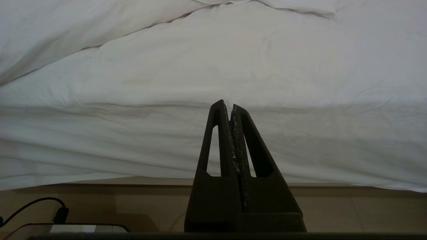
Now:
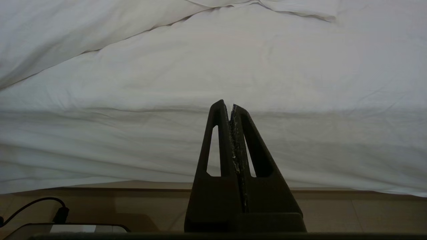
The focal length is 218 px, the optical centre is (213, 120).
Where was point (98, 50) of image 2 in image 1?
[98, 46]
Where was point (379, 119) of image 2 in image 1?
[377, 114]
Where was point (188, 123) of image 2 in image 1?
[188, 118]
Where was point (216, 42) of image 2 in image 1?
[215, 38]
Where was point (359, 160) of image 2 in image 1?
[357, 155]
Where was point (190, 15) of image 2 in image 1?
[190, 12]
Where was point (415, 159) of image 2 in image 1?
[413, 154]
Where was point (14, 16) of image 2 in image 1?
[16, 12]
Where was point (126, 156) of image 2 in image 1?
[127, 151]
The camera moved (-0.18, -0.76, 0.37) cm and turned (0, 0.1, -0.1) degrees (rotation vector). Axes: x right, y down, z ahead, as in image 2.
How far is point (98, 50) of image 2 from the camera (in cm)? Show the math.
In image 1: (98, 46)
Lens distortion: small
Without the rotation = (98, 46) rotated by (0, -0.1, 0.1) degrees = (98, 46)
Shift in y = 46 - 50 = -4 px, too small to triangulate
Depth ~ 35.2 cm
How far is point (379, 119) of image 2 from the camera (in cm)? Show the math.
In image 1: (377, 114)
Lens distortion: small
Without the rotation = (377, 114) rotated by (0, -0.1, 0.1) degrees = (376, 114)
Shift in y = 114 - 119 = -5 px, too small to triangulate
Depth ~ 32.5 cm
